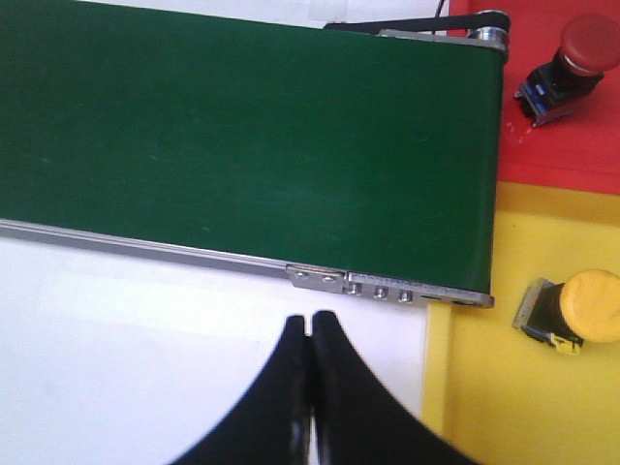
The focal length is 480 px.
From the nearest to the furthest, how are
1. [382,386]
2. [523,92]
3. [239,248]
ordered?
[382,386] < [239,248] < [523,92]

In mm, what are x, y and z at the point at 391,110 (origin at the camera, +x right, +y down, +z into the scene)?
(50, -66, 284)

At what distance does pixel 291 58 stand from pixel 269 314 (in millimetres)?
167

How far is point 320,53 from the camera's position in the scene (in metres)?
0.29

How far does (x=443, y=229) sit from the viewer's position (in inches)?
10.42

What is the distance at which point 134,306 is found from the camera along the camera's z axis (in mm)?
328

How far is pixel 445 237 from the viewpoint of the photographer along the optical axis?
10.36 inches

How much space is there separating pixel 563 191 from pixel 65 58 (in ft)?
1.07

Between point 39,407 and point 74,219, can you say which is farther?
point 39,407

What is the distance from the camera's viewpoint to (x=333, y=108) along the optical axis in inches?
11.23

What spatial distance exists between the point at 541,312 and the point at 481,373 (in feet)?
0.18

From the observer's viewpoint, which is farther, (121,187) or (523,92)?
(523,92)

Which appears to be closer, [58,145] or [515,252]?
[58,145]

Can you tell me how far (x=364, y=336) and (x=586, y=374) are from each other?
0.462 feet

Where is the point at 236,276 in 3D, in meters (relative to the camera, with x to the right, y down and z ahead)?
(-0.049, 0.038, 0.332)

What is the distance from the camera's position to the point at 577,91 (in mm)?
313

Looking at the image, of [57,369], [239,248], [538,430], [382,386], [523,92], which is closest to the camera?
[382,386]

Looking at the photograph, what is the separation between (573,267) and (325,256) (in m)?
0.18

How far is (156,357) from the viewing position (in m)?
0.32

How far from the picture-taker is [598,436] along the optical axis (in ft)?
0.96

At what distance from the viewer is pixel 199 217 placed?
0.27 meters

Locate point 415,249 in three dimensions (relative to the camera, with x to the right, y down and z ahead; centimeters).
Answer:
(5.9, 1.5, 26.2)

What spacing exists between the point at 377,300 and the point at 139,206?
0.540 ft
